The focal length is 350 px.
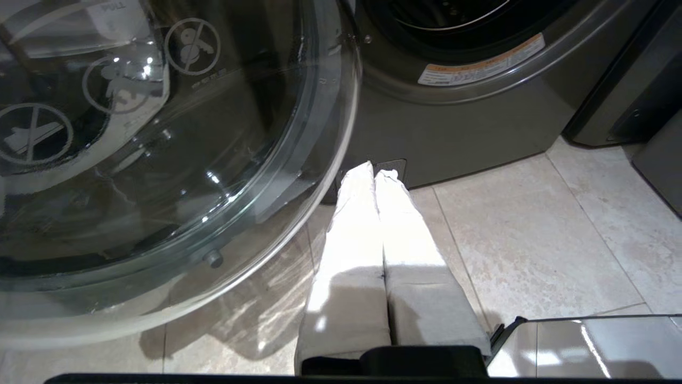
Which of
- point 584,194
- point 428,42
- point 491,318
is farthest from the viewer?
point 584,194

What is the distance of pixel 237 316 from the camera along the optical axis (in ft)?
2.52

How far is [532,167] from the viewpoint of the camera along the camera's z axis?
36.65 inches

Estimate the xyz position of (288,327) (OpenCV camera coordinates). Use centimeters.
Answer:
(-10.9, 28.5, 75.0)

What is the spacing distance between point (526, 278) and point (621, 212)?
1.047 feet

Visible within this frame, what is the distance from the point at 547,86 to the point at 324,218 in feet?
1.87

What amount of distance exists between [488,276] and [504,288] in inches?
1.55

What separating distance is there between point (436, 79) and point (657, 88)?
21.46 inches

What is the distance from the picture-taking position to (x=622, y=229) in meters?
0.82

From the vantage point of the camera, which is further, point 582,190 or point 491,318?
point 582,190

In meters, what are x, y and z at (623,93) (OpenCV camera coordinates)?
(0.653, -0.235, 0.785)

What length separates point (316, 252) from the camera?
2.735ft

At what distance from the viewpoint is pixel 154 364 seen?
725mm

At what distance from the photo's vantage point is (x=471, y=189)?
2.972ft

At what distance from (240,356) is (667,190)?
3.526ft

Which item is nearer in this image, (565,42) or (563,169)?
(565,42)

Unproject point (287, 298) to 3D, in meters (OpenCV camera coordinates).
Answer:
(-0.116, 0.231, 0.784)

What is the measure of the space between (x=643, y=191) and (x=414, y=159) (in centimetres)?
61.1

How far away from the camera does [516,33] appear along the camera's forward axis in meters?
0.64

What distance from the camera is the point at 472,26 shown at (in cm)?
66.5

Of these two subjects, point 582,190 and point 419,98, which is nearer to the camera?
point 419,98

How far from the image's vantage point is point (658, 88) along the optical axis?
30.20 inches

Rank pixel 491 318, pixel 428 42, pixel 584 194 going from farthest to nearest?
1. pixel 584 194
2. pixel 491 318
3. pixel 428 42
